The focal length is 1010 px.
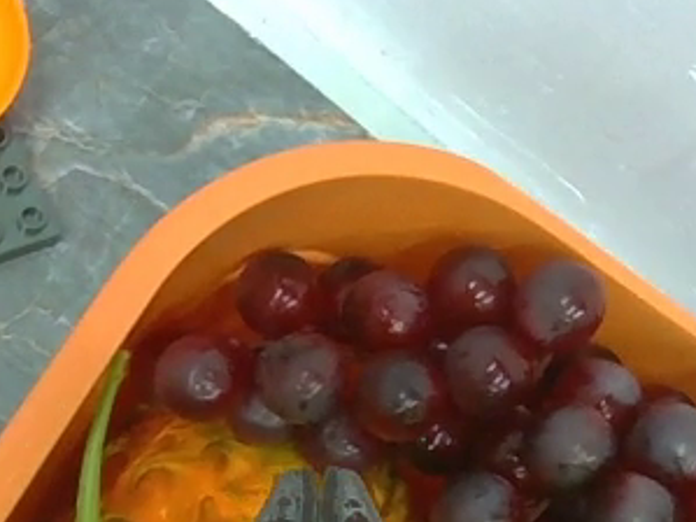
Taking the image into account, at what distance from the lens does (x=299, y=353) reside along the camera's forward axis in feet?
0.728

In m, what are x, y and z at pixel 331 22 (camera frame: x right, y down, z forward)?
(-0.007, -0.097, 0.426)

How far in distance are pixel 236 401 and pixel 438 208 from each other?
6.3cm

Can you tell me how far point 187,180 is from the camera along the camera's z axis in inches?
15.29

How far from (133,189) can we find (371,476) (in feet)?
0.585

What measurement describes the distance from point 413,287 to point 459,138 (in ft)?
0.714

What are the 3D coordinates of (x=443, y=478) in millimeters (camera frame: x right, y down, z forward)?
(23, 52, 237)

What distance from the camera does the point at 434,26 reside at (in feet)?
1.350

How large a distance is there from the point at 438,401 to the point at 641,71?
0.674 ft

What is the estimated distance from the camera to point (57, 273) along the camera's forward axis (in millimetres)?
356

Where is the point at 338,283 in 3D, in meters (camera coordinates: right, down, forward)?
(-0.002, 0.006, 0.242)

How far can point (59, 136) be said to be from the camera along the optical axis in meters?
0.375

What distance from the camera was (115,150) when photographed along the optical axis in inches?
15.01

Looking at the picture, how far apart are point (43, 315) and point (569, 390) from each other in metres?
0.200

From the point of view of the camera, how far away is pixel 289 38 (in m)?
0.424

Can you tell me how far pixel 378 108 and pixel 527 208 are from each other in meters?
0.207

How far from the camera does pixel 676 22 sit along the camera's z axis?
0.356 meters

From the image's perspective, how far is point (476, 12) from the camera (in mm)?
397
